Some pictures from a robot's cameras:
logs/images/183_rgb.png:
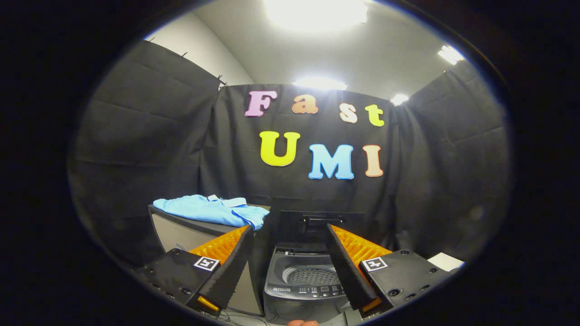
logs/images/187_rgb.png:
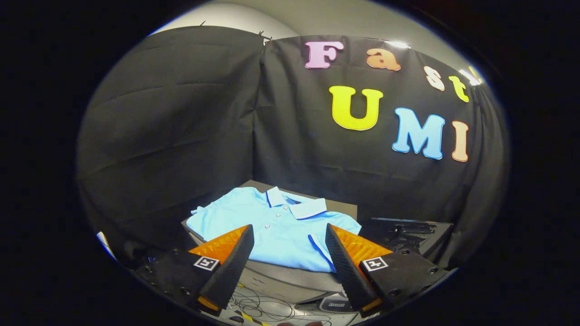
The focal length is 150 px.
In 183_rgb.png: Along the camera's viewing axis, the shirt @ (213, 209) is 34 centimetres out.
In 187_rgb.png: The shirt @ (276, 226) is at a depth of 27 centimetres.
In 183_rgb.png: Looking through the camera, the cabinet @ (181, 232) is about 26 centimetres away.
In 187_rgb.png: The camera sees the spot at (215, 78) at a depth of 54 centimetres.
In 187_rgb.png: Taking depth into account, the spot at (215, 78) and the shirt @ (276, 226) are 82 centimetres apart.
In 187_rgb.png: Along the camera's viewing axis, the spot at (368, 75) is 59 centimetres out.
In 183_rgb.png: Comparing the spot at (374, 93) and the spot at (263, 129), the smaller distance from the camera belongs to the spot at (263, 129).
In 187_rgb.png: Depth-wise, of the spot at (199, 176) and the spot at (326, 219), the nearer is the spot at (326, 219).
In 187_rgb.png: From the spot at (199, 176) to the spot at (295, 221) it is 63 centimetres.
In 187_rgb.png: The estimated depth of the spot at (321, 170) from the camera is 87 centimetres.
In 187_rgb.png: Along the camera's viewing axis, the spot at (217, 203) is 36 centimetres out.
